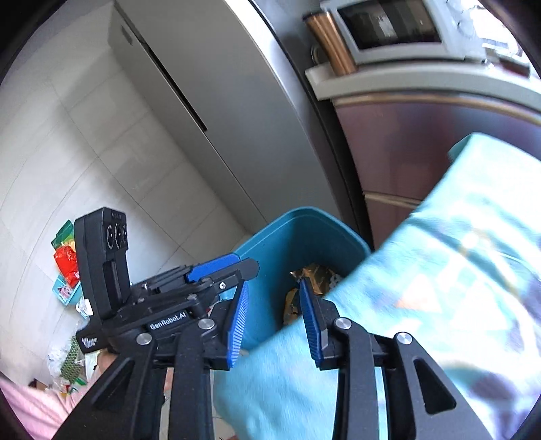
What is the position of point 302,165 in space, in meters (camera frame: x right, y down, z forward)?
(0.093, -0.208, 0.598)

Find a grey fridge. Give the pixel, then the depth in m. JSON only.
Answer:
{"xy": [220, 101], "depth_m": 0.570}

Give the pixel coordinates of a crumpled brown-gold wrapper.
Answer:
(314, 274)

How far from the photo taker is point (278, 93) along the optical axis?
1.400ft

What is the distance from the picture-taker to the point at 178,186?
117.0 cm

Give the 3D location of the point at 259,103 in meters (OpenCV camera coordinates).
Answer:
(-0.034, -0.361, 0.488)

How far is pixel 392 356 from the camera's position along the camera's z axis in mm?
60

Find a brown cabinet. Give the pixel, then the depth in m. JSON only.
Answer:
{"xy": [422, 152], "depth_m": 0.379}

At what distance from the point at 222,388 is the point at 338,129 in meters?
0.64

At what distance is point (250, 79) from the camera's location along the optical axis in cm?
42.9

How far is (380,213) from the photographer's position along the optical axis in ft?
2.12

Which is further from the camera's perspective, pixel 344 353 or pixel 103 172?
pixel 103 172

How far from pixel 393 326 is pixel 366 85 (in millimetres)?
484

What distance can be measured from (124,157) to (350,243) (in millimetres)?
1233

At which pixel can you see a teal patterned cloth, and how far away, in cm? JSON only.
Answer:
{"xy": [439, 270], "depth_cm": 12.0}

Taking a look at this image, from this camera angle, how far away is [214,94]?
1.824ft

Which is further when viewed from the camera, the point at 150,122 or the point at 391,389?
the point at 150,122

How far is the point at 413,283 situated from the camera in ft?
0.42

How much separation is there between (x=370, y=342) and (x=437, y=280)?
0.337 ft

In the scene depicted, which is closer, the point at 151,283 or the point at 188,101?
the point at 151,283

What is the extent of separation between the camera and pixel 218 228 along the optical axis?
1.42 m
